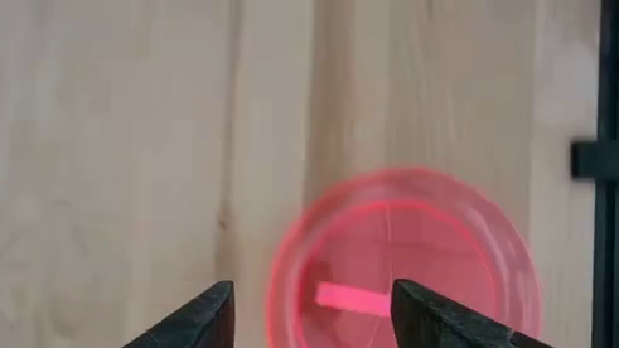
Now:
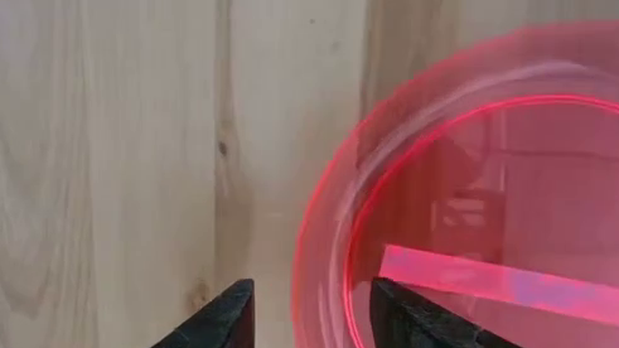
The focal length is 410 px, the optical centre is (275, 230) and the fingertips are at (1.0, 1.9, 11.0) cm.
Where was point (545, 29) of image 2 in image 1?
[394, 169]
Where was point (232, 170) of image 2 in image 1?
[228, 239]
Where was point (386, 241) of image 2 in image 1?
[320, 280]
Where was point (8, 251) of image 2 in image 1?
[60, 291]
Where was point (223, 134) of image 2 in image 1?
[224, 216]
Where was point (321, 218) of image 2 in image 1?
[283, 268]
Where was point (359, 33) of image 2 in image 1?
[303, 160]
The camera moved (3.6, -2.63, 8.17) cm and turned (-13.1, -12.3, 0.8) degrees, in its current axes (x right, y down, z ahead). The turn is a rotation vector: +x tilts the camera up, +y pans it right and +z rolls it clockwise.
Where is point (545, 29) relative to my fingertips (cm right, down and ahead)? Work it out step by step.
Match in image 1: (394, 169)
Lens distortion: small
With the camera's turn undone = (394, 169) rotated by (13.1, 12.3, -0.8) degrees = (508, 54)
Parallax in x = 508 - 545 = -37 px
Pixels from centre = 508 - 275 = 233 px
Depth = (focal length * move right - pixels from centre * move ahead) / parallax = (410 * 3.6 - 233 * 8.17) / (-37) = (1476 - 1903.61) / (-37) = -427.61 / (-37) = 11.6 cm
Right of the camera = (x - centre x) * depth / focal length = (545 - 275) * 11.6 / 410 = 7.6 cm
Down from the camera = (y - centre y) * depth / focal length = (29 - 230) * 11.6 / 410 = -5.7 cm
From the fingertips = (right, down, depth) - fingertips = (7.6, -5.7, 11.6) - (1.0, 1.9, 11.0) = (6.6, -7.6, 0.6) cm
Is that point where the fingertips would close? no
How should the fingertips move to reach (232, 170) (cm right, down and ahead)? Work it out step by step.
Match in image 1: (228, 239)
Lens distortion: small
With the camera's turn undone = (228, 239) rotated by (13.1, 12.3, -0.8) degrees = (316, 144)
Parallax in x = 316 - 232 = 84 px
Pixels from centre = 316 - 275 = 41 px
Depth = (focal length * move right - pixels from centre * move ahead) / parallax = (410 * 3.6 - 41 * 8.17) / 84 = (1476 - 334.97) / 84 = 1141.03 / 84 = 13.6 cm
Right of the camera = (x - centre x) * depth / focal length = (232 - 275) * 13.6 / 410 = -1.4 cm
Down from the camera = (y - centre y) * depth / focal length = (170 - 230) * 13.6 / 410 = -2.0 cm
From the fingertips = (right, down, depth) - fingertips = (-1.4, -2.0, 13.6) - (1.0, 1.9, 11.0) = (-2.4, -3.9, 2.6) cm
Is that point where the fingertips would close? no
